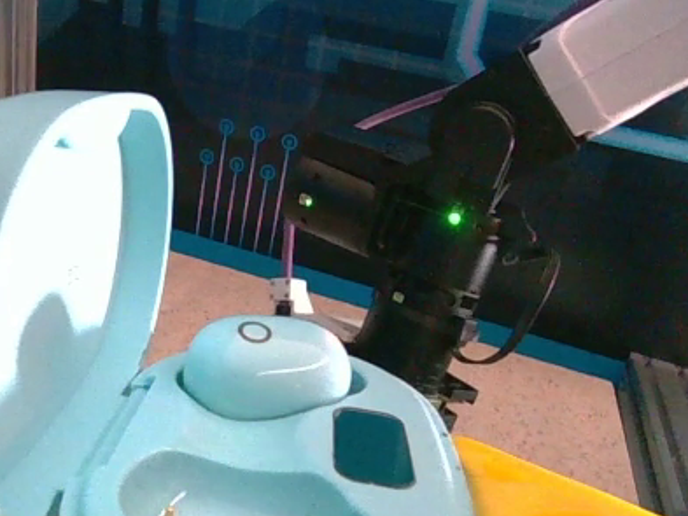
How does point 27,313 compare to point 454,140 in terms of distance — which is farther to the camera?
point 454,140

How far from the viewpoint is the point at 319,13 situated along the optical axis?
2.182 ft

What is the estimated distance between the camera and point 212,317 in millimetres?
614

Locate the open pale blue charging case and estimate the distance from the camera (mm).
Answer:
(280,511), 78 mm

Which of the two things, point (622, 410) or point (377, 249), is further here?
point (622, 410)

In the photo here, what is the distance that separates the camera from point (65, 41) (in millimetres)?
738

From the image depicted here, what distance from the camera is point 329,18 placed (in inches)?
26.18

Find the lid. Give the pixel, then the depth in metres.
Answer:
(27, 301), 0.086 metres

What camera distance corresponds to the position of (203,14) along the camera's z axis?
2.269 ft

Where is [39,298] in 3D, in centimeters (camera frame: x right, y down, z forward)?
(-4.2, 0.6, 9.0)

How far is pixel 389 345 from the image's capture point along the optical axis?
398 millimetres

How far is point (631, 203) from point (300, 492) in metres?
0.65

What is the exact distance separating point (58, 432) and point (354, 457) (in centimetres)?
4.1

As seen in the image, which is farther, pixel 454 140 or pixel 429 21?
pixel 429 21

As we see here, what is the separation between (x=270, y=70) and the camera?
2.290 feet

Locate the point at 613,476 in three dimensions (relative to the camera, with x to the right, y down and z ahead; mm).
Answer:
(196, 160, 533)

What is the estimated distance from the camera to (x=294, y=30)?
0.68 meters

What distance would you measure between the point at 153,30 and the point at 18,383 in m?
0.70

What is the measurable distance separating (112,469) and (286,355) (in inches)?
1.12
